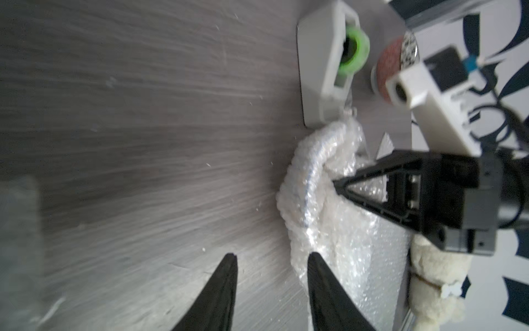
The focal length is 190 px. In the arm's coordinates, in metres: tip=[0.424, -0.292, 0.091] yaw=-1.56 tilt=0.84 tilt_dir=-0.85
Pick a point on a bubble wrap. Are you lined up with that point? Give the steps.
Bubble wrap: at (314, 229)
Where the gripper would land if lowered straight down: (211, 231)
Offset right in the image: about 0.069 m
Offset up in the image: about -0.001 m
Image right, in the arm's axes = (cos(yaw), sin(yaw)) = (cos(-1.56), sin(-1.56)) = (0.011, -1.000)
Image up, in the arm's axes = (-sin(yaw), cos(yaw)) = (1.000, 0.011)
Move = offset right * image right + offset up * image up = 0.069 * (0.011, -1.000) + (-0.001) * (1.000, 0.011) = (0.000, -0.069) m
Target = tip + move = (0.424, -0.292) + (0.000, -0.069) = (0.424, -0.361) m
Distance to move = sqrt(0.000^2 + (-0.069)^2) = 0.069 m
Lined up (within 0.02 m)? 0.069 >= 0.02, so no
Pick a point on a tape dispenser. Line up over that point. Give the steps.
Tape dispenser: at (314, 85)
Where the gripper would land if lowered straight down: (211, 231)
Offset right in the image: about 0.104 m
Offset up in the image: about 0.131 m
Image right, in the arm's axes = (cos(yaw), sin(yaw)) = (cos(-1.56), sin(-1.56)) = (0.011, -1.000)
Image up, in the arm's axes = (-sin(yaw), cos(yaw)) = (1.000, 0.011)
Move = offset right * image right + offset up * image up = 0.104 * (0.011, -1.000) + 0.131 * (1.000, 0.011) = (0.132, -0.103) m
Target = tip + move = (0.424, -0.292) + (0.132, -0.103) = (0.556, -0.395) m
Distance to move = sqrt(0.132^2 + (-0.103)^2) = 0.167 m
Lined up to begin with (within 0.02 m)? 0.167 >= 0.02, so no
